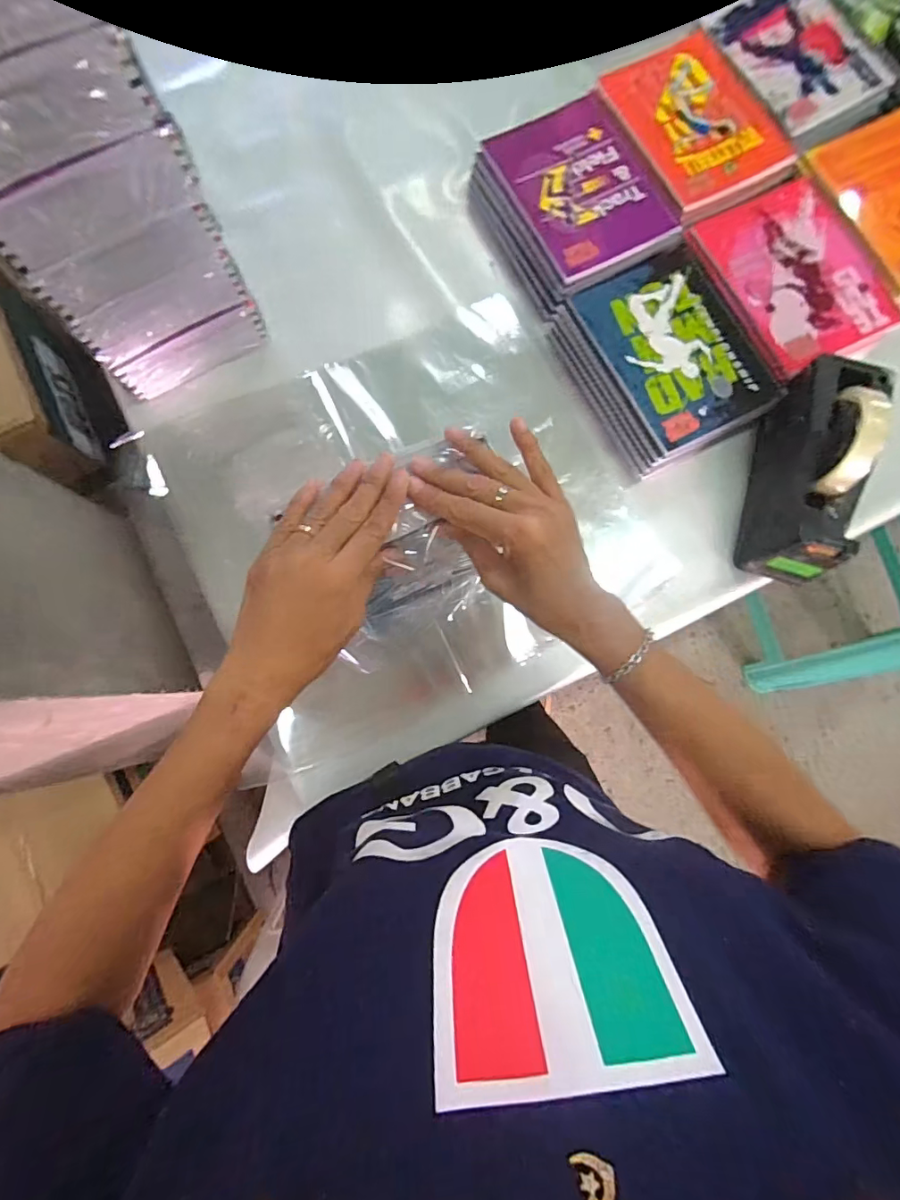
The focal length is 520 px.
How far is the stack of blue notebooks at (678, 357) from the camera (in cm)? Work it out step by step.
Opposite edges: (611, 277), (713, 443)
Real size ≈ 20.9 cm
Apparent size = √((713 − 611)² + (443 − 277)²) = 195 px
Distance from the camera = focal length × real size ÷ apparent size = 520 × 20.9 ÷ 195 = 55.7 cm
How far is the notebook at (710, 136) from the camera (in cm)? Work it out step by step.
Opposite edges: (647, 54), (742, 199)
Real size ≈ 19.7 cm
Apparent size = √((742 − 647)² + (199 − 54)²) = 173 px
Distance from the camera = focal length × real size ÷ apparent size = 520 × 19.7 ÷ 173 = 59.2 cm
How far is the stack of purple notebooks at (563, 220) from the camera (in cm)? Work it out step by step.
Opposite edges: (524, 123), (616, 273)
Real size ≈ 20.0 cm
Apparent size = √((616 − 524)² + (273 − 123)²) = 176 px
Distance from the camera = focal length × real size ÷ apparent size = 520 × 20.0 ÷ 176 = 59.1 cm
